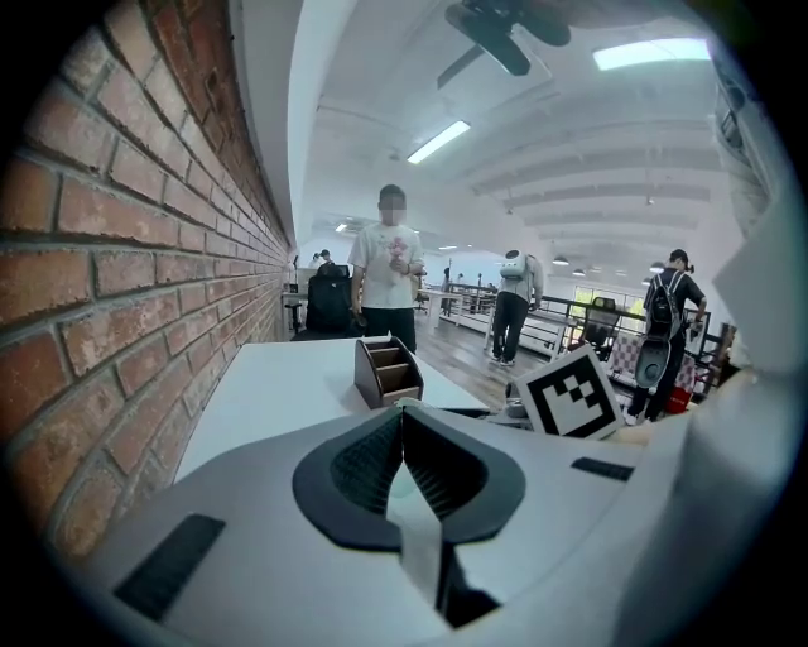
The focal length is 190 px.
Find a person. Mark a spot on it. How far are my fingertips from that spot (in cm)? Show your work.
Where the fingertips would meet: at (413, 404), depth ≈ 11.0 cm
Person: at (389, 273), depth ≈ 120.9 cm
Forward = object depth - fingertip depth = 120.9 - 11.0 = 109.9 cm
Right of the fingertips ≈ -8.1 cm
Down from the fingertips ≈ -33.6 cm
Straight-line distance = sqrt(forward^2 + right^2 + down^2) = sqrt(109.9^2 + (-8.1)^2 + (-33.6)^2) = 115.2 cm
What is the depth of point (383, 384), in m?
0.382
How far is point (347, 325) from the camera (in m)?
1.789
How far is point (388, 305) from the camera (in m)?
1.244
